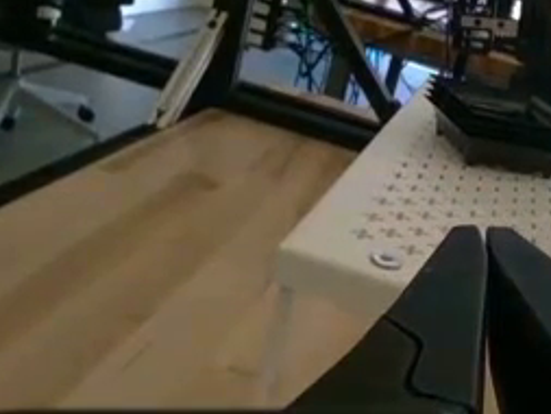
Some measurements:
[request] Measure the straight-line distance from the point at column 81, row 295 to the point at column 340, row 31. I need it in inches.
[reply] 16.7in.
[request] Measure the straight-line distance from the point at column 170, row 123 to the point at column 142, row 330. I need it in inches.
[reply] 14.1in.
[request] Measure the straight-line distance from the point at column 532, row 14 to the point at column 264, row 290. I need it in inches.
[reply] 12.1in.
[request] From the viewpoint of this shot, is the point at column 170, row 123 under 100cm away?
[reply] Yes.
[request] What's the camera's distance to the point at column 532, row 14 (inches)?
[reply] 21.5in.
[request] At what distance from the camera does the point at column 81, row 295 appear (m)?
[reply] 0.444m.
